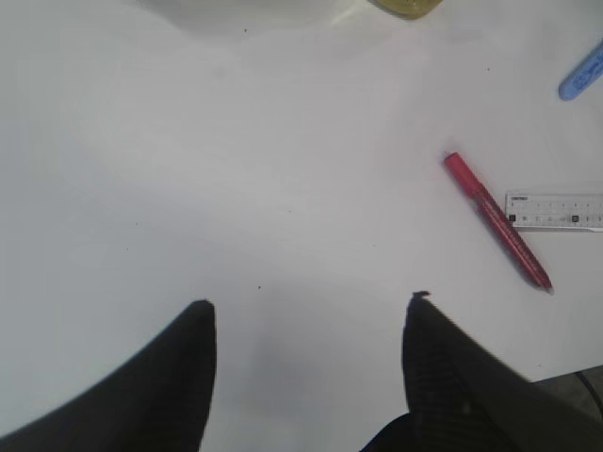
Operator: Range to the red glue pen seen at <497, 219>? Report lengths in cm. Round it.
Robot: 35 cm
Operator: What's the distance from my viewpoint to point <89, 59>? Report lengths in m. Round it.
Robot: 0.31 m
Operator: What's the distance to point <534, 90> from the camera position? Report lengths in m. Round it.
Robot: 0.36 m
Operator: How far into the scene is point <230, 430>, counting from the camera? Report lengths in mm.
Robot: 323 mm
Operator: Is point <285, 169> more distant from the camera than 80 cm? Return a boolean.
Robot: false
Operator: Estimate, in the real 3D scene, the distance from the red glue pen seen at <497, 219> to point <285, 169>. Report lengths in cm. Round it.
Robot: 16 cm
